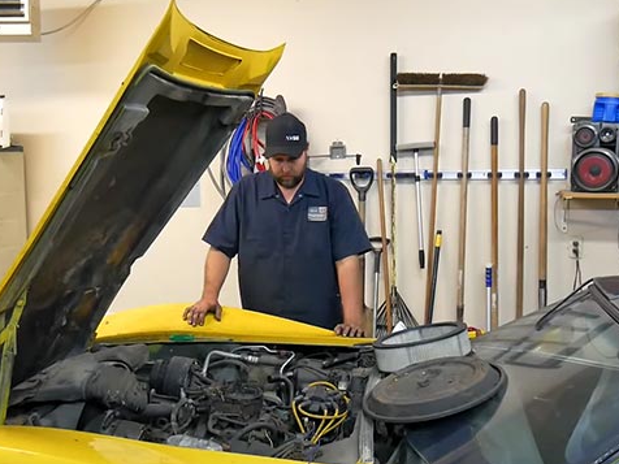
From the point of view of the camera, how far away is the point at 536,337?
169 centimetres

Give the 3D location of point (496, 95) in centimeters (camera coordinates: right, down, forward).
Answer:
(108, -80, 395)

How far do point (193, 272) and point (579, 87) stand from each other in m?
2.57

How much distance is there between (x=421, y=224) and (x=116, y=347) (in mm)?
2406

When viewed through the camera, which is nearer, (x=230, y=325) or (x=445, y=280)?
(x=230, y=325)

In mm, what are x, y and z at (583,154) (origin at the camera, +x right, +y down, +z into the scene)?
(1482, -424, 3710)

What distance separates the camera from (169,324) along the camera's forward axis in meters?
2.23

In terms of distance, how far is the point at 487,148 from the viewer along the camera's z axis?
3999 millimetres

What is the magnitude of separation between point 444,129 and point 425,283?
94 centimetres

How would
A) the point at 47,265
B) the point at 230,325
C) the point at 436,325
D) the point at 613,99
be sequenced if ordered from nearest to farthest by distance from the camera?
the point at 47,265 < the point at 436,325 < the point at 230,325 < the point at 613,99

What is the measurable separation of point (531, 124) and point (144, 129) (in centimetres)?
305

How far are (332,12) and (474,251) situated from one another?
1.68 metres

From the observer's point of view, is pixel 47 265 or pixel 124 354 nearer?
pixel 47 265

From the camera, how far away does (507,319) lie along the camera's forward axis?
4.09 metres

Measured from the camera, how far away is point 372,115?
13.3ft

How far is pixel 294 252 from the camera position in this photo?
289 cm

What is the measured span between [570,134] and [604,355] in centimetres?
274

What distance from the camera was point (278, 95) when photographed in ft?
13.4

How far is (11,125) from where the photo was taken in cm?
438

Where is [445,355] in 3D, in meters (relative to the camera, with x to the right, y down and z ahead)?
(0.33, 0.30, 1.67)

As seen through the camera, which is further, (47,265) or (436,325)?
(436,325)

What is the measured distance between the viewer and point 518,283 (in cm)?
395

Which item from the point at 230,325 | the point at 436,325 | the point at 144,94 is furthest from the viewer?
the point at 230,325
